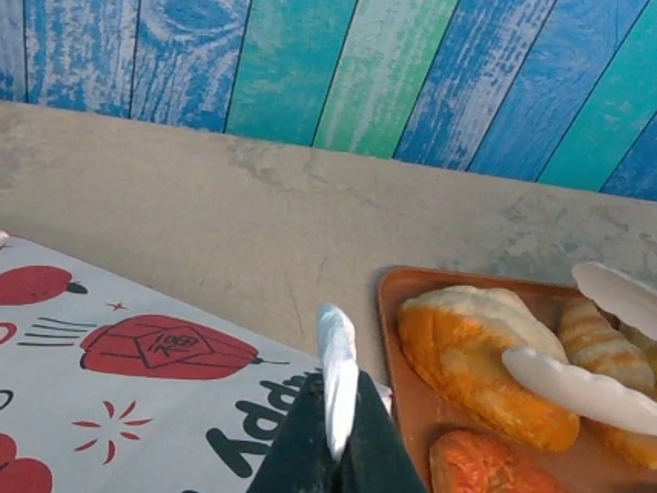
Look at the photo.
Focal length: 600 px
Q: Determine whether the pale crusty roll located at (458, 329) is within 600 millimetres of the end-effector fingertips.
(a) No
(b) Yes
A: (b)
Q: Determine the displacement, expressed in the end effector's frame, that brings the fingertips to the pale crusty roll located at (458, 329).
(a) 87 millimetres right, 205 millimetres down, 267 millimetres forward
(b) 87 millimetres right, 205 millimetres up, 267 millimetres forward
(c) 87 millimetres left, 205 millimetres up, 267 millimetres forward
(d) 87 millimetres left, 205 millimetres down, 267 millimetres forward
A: (a)
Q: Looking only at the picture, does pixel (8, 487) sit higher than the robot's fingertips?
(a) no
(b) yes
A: (a)
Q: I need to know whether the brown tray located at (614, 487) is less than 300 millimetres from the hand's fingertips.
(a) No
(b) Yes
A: (a)
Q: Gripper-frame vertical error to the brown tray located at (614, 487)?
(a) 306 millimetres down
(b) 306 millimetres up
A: (a)
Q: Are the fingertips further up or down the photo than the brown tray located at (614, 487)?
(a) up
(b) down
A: (a)
